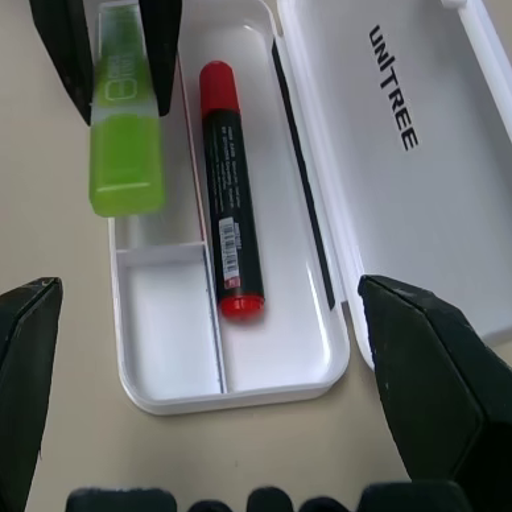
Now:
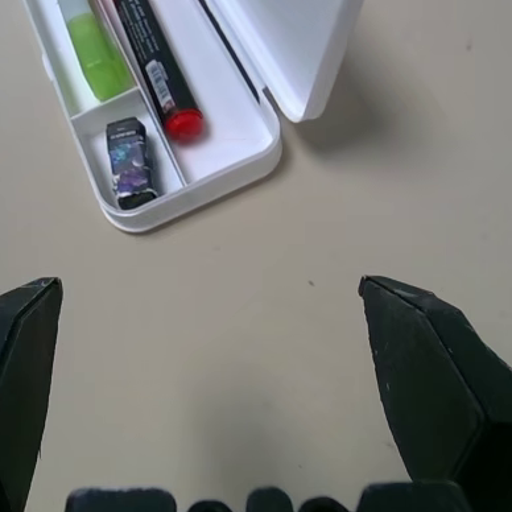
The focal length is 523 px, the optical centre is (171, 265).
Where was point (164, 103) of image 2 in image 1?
[228, 277]
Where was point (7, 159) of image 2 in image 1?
[28, 259]
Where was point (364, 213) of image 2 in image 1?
hidden
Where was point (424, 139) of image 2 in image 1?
hidden
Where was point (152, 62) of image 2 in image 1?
[228, 220]
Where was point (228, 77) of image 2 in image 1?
[304, 263]
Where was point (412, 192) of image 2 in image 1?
hidden
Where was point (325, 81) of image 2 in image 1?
hidden
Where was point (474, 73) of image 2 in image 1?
out of view
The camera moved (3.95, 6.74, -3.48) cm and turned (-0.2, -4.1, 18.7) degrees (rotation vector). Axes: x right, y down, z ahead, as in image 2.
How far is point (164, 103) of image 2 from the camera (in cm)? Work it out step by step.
Same point in image 1: (228, 277)
Lens distortion: small
Corrected for the turn = (228, 277) rotated by (0.2, 4.1, -18.7) degrees = (266, 250)
Parallax in y = 250 − 103 = 147 px
Pixels from centre = 250 − 265 = -15 px
Depth = (focal length × move down − pixels from centre × move ahead) / parallax = (523 × 6.74 − (-15) × (-3.48)) / 147 = (3525.02 − 52.2) / 147 = 3472.82 / 147 = 23.6 cm
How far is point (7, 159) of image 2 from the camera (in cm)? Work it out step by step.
Same point in image 1: (28, 259)
Lens distortion: small
Corrected for the turn = (28, 259) rotated by (0.2, 4.1, -18.7) degrees = (72, 297)
Parallax in y = 297 − 159 = 138 px
Pixels from centre = 297 − 265 = 32 px
Depth = (focal length × move down − pixels from centre × move ahead) / parallax = (523 × 6.74 − 32 × (-3.48)) / 138 = (3525.02 − (-111.36)) / 138 = 3636.38 / 138 = 26.4 cm
